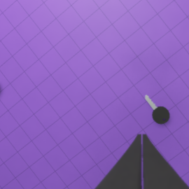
Prompt: Using depth, how far is the key seen at x=158, y=112 from the surface at x=66, y=143?
Response: about 14.1 cm

Prompt: Work out which of the surface at x=52, y=92 and the key seen at x=158, y=112 is closer to the camera.
Response: the key seen at x=158, y=112

Prompt: How far off is the surface at x=73, y=60 from whoever took this picture?
Response: about 29.8 cm

Prompt: Estimate the true distance between the surface at x=159, y=100 and the surface at x=52, y=92.
Response: about 15.2 cm

Prompt: Which is at less depth: the surface at x=66, y=143 or the surface at x=159, y=100?
Response: the surface at x=159, y=100

